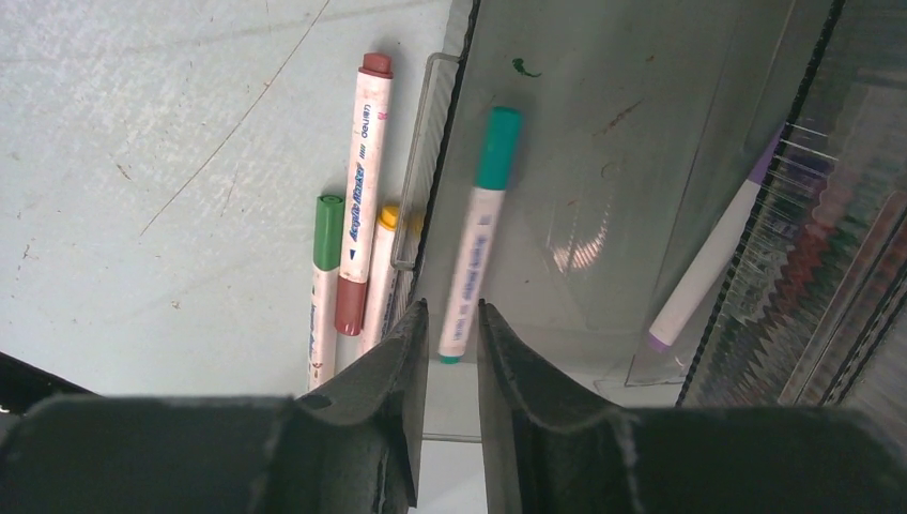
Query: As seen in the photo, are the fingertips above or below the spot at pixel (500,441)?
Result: above
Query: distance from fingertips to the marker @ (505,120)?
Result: 78 mm
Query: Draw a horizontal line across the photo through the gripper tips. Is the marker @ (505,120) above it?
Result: yes
